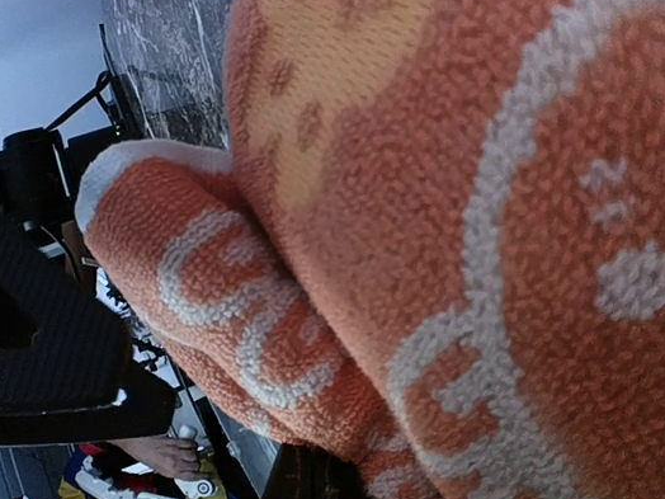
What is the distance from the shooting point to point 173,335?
8.6cm

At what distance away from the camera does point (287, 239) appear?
0.073 meters

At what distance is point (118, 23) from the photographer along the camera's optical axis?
0.306 metres

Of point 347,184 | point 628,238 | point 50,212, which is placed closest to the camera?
point 628,238

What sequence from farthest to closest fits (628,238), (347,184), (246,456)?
(246,456)
(347,184)
(628,238)

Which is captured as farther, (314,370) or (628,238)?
(314,370)

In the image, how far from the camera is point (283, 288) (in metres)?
0.076

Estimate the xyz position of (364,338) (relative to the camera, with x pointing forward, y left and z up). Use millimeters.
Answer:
(61, -5, -13)

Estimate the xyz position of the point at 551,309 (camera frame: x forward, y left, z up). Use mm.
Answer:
(41, -22, -6)

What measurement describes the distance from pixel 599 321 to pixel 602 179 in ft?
0.045

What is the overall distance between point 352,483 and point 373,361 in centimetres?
3.0

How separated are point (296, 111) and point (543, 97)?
0.038m

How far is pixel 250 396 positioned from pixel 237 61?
6.8 centimetres

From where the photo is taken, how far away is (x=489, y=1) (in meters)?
0.037

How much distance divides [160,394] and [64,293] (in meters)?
0.061

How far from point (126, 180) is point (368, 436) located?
0.066 meters

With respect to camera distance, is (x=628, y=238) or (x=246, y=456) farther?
(x=246, y=456)

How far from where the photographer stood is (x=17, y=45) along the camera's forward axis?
411mm

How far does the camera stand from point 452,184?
0.045 m

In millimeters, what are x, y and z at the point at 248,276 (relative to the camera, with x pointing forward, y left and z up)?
(75, 15, -5)

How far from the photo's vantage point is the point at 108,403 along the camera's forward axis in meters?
0.064

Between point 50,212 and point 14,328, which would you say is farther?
point 50,212

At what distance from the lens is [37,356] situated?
0.060 meters
